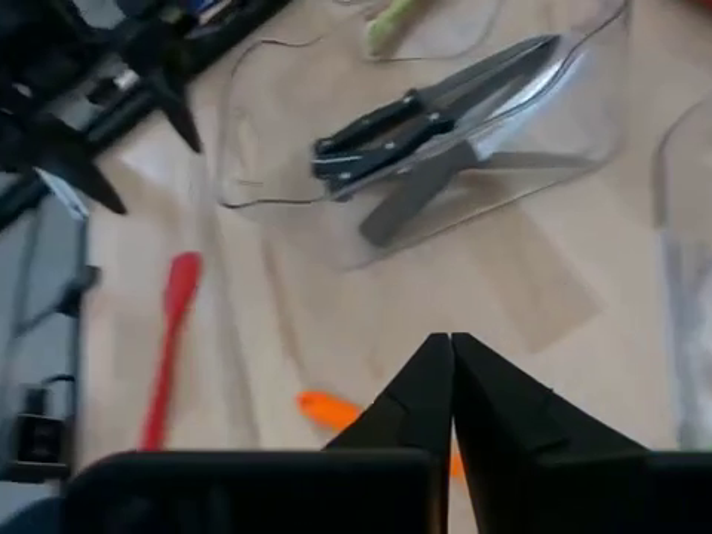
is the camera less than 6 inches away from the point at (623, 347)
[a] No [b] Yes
[a]

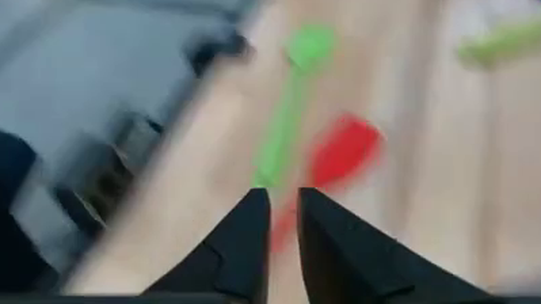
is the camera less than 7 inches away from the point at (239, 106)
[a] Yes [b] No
[b]

